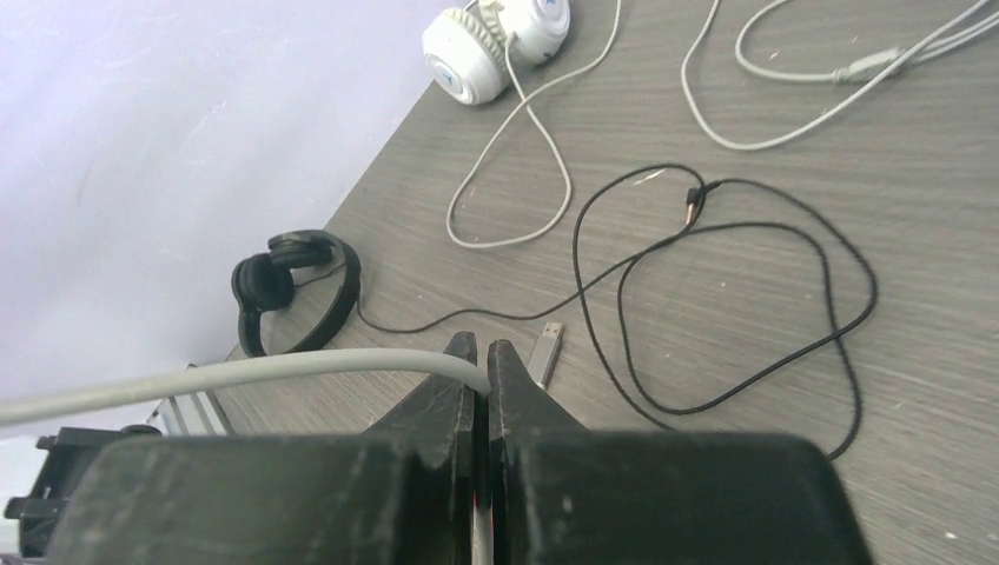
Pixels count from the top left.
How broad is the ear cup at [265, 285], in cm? 6.2 centimetres
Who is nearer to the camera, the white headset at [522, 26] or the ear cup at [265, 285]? The white headset
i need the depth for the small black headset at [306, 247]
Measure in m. 0.565 metres
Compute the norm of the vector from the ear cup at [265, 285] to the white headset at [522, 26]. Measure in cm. 39.3 centimetres
